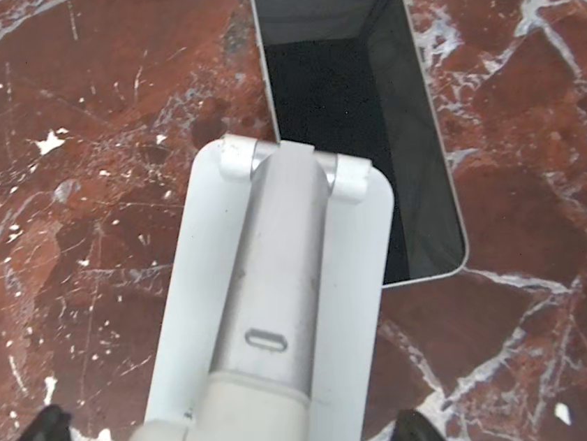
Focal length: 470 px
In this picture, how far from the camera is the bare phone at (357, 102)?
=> That's 0.22 meters.
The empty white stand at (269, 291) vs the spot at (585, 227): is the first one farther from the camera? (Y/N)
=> N.
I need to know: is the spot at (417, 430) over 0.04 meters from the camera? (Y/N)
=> Y.
